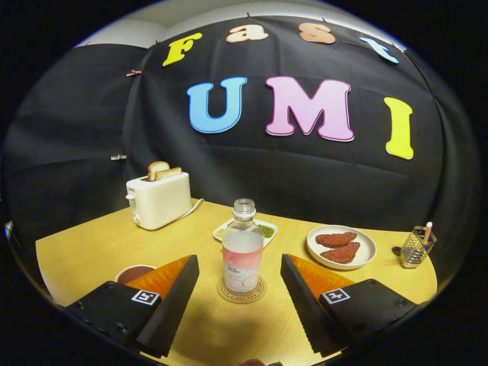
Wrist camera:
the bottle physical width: 5.3 cm.
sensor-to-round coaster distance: 22.1 cm.
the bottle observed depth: 19.1 cm.
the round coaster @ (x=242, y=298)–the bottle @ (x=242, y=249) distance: 12.8 cm.
